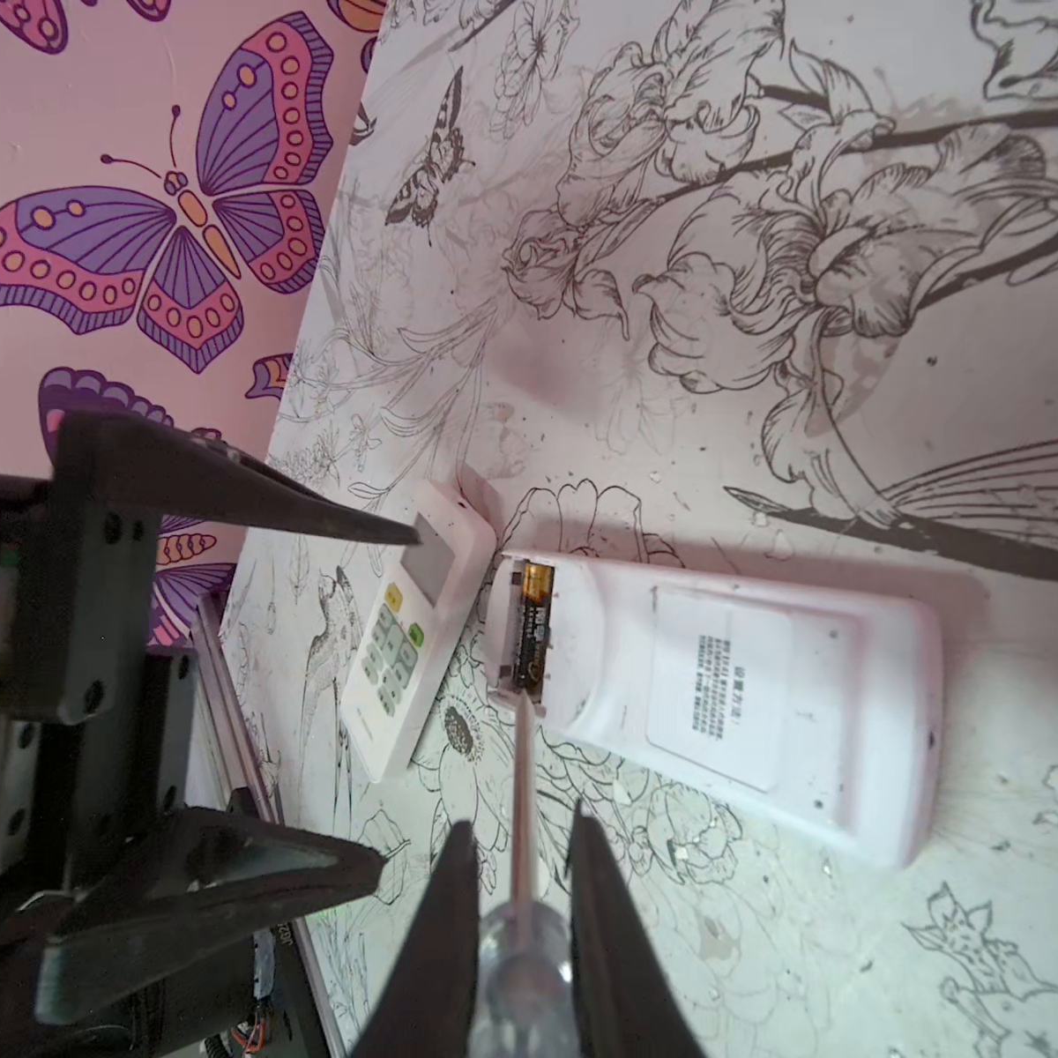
[request] Give the true size of the white remote control along its longest axis. No need to be exact.
[reply] Roughly 13 centimeters at its longest.
